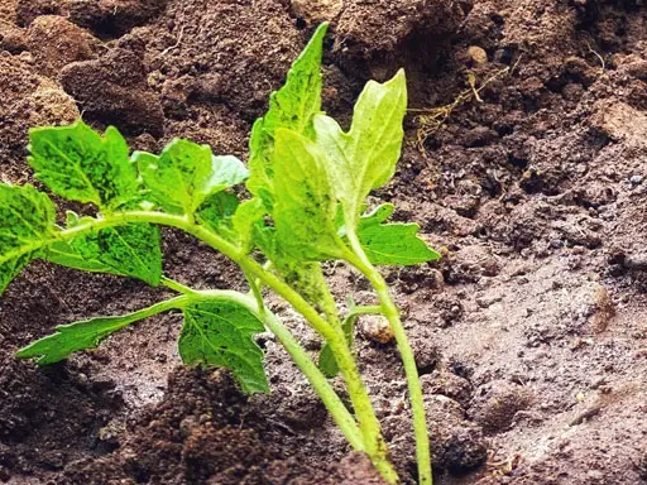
Compute the real length of the green leaf @ [287, 114]. Tell me briefly. Roughly 0.053 meters at its longest.
How far away does the green leaf @ [287, 114] sit from the point where this was shot? Tell me briefly. It's about 0.510 meters away.
The green stem @ [416, 414] — depth? Tell me briefly. The depth is 0.507 meters.
